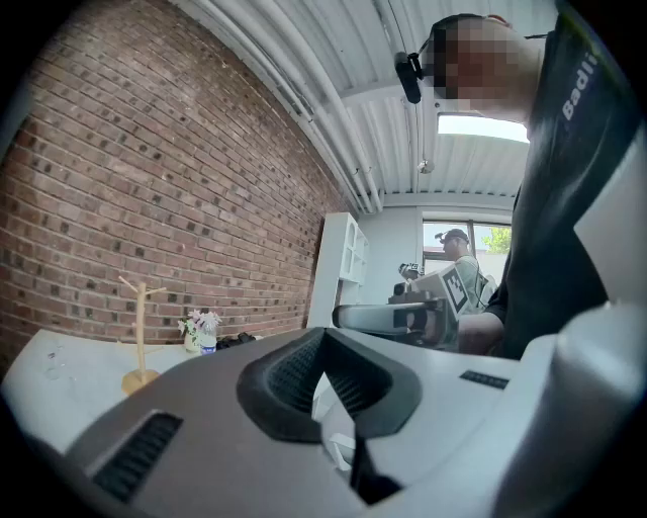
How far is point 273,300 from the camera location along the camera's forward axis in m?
1.114

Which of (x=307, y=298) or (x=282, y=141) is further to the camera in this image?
(x=307, y=298)

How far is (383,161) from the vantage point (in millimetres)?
1846

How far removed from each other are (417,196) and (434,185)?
355mm

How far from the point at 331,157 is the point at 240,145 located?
1065 millimetres

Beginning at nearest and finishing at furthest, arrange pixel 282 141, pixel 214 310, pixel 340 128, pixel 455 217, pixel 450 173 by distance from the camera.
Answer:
pixel 214 310 → pixel 282 141 → pixel 340 128 → pixel 450 173 → pixel 455 217

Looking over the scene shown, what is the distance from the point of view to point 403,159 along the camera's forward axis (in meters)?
1.751

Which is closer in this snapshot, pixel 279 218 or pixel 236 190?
pixel 236 190

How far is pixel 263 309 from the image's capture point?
1030mm

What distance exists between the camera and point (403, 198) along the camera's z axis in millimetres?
2451

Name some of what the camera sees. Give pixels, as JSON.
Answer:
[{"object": "mug tree", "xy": [139, 334]}]

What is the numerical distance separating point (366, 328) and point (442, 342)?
102 millimetres

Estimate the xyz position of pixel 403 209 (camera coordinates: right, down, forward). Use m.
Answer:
(1.436, -0.824, 2.460)

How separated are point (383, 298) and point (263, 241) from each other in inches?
78.17

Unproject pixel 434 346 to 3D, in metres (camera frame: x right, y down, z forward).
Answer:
(0.131, 0.106, 0.140)

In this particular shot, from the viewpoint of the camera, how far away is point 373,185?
1861mm

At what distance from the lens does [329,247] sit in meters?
1.490

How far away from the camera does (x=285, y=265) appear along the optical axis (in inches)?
47.73
